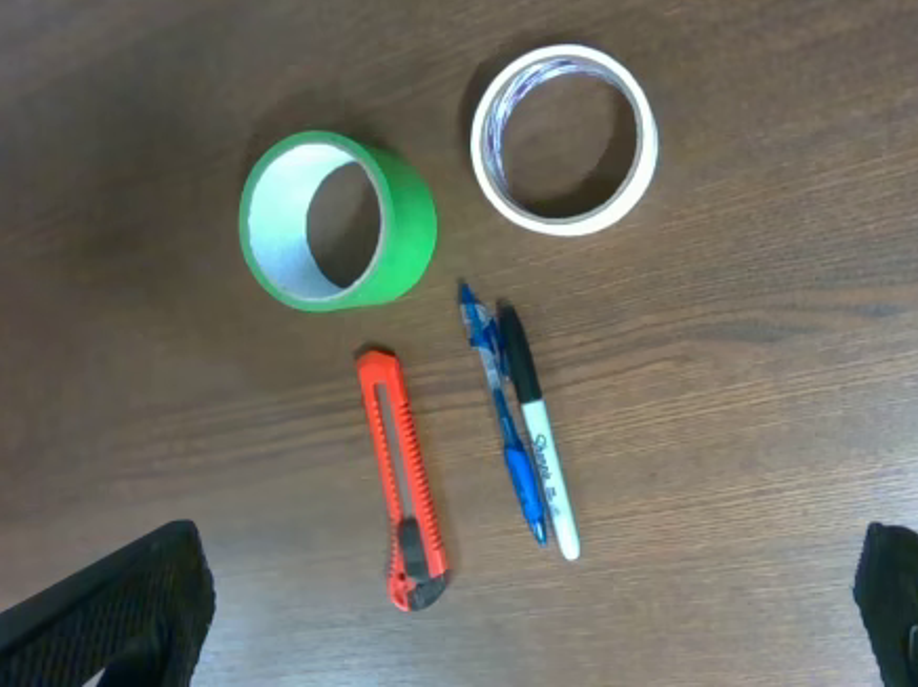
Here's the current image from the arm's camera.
40 mm of clearance, enough for the white tape roll at (549, 64)? Answer: no
Give me the range from the camera to the white tape roll at (549, 64). Answer: 340 mm
What's the camera depth reading for the green-edged tape roll at (286, 179)? Answer: 365 mm
